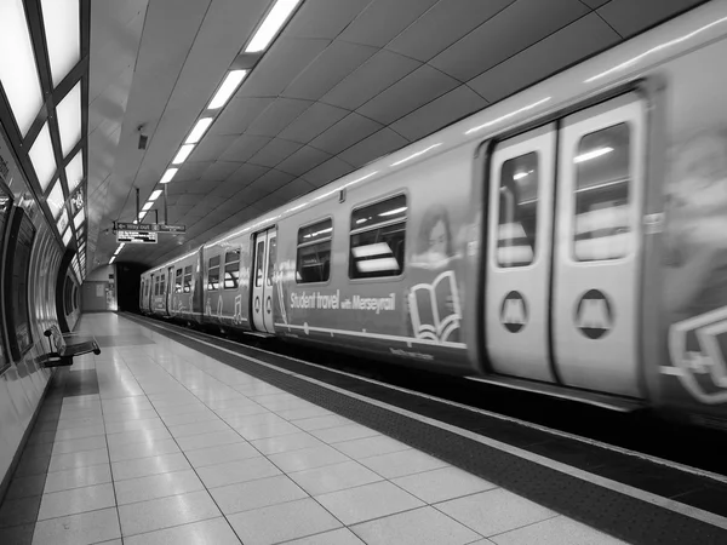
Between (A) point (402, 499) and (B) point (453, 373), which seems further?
(B) point (453, 373)

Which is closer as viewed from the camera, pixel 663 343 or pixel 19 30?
pixel 663 343

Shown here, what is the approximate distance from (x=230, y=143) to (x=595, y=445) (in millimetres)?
10954

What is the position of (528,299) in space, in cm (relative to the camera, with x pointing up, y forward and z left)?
(-20, 386, -124)

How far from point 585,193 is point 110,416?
15.6 ft

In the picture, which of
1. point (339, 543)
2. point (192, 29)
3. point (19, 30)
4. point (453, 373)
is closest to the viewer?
point (339, 543)

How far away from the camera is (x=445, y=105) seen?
966cm

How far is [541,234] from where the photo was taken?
3.82 metres

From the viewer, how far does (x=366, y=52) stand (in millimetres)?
8156

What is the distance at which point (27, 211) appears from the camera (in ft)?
17.0

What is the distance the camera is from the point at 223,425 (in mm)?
4637

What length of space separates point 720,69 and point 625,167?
2.36ft

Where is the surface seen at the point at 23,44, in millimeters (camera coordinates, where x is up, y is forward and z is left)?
(1768, 3982, 2631)

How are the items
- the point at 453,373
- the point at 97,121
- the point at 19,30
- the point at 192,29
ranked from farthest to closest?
the point at 97,121 → the point at 192,29 → the point at 453,373 → the point at 19,30

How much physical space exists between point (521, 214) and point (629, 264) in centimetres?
104

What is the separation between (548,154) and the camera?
388cm

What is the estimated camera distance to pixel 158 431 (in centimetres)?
447

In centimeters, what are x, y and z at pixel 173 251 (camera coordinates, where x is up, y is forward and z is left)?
(153, 3722, 1372)

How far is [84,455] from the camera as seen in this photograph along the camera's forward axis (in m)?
3.82

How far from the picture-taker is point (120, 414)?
202 inches

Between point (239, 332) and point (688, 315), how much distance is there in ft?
43.2

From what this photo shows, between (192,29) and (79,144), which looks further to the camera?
(79,144)

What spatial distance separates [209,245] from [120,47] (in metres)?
8.76
